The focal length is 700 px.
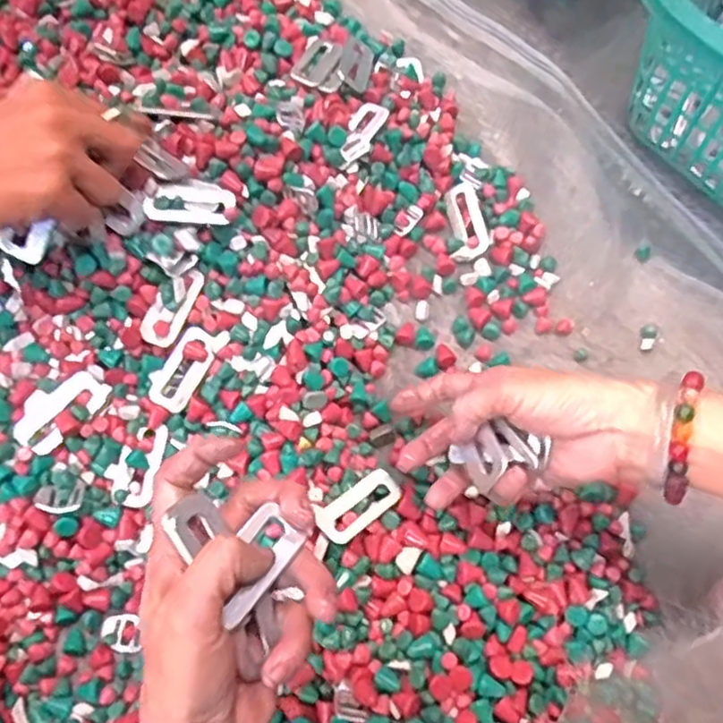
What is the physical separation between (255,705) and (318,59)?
0.47 meters

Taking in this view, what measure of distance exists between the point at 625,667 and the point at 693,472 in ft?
0.56

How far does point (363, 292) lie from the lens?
1.725 feet

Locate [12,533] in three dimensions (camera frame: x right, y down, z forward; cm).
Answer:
(-21.7, 10.7, 43.8)

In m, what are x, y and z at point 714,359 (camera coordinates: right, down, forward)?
(0.260, -0.002, 0.520)

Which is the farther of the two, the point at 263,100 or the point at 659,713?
the point at 263,100

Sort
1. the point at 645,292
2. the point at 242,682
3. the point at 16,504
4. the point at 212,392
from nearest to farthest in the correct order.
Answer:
the point at 242,682
the point at 16,504
the point at 212,392
the point at 645,292

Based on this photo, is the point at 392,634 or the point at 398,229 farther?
the point at 398,229

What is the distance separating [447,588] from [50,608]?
0.25 metres

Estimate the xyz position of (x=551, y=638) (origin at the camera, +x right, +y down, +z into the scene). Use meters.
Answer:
(0.122, 0.177, 0.451)

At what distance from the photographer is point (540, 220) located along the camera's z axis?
546 millimetres

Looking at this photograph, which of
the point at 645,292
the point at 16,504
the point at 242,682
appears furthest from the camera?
the point at 645,292

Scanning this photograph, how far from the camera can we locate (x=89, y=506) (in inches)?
18.11

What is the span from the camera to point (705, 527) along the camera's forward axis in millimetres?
468

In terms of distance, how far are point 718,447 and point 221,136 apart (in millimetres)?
369

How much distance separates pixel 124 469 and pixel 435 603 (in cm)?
22.2

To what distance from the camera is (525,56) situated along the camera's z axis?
0.59 meters

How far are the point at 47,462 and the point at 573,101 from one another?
0.48m

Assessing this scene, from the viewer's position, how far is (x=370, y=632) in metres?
0.45

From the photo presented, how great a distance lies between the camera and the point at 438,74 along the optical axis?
23.35 inches

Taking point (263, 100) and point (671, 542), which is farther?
point (263, 100)

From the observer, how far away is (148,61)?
21.13 inches

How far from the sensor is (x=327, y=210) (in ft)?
1.68
